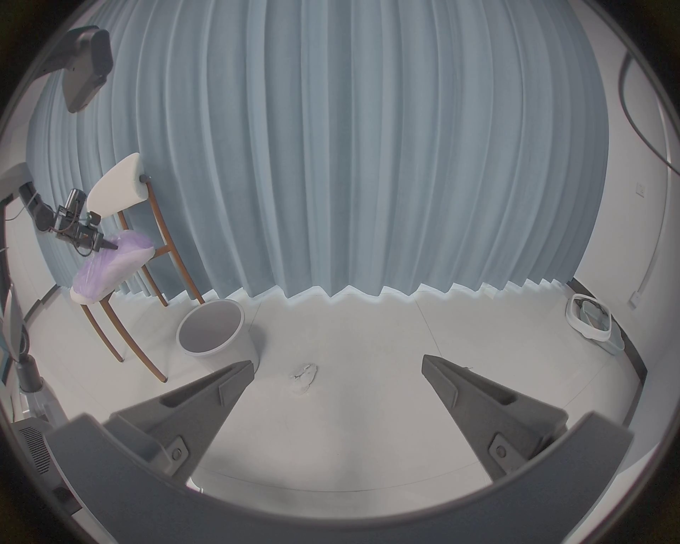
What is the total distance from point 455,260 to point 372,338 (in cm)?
50.7

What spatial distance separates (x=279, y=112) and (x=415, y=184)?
0.528 meters

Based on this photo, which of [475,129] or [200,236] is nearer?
[475,129]

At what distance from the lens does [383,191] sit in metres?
0.602

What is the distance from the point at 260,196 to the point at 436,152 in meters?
0.661

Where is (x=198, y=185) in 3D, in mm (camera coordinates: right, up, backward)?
(-569, 351, -581)

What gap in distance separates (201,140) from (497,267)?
1.413 meters

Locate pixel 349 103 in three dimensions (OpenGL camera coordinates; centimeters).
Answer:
(3.3, 55.9, -47.1)

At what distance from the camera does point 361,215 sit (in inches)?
27.60

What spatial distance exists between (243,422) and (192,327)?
1.117ft

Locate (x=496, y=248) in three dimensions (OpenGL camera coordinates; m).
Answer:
(0.727, 0.110, -0.682)

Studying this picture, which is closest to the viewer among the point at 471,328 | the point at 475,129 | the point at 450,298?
the point at 475,129

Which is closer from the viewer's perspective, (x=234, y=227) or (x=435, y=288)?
(x=234, y=227)

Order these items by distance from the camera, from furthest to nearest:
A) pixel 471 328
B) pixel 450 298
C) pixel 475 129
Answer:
pixel 450 298
pixel 471 328
pixel 475 129

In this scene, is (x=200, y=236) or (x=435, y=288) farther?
(x=435, y=288)

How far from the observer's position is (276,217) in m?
0.636

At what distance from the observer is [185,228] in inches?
27.13

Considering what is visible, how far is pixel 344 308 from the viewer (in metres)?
0.816

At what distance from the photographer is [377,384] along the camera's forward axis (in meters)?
0.523

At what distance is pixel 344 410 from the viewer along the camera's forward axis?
0.461 metres

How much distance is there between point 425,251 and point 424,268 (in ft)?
0.311

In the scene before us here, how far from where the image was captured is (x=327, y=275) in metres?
0.824

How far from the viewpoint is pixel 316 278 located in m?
0.902
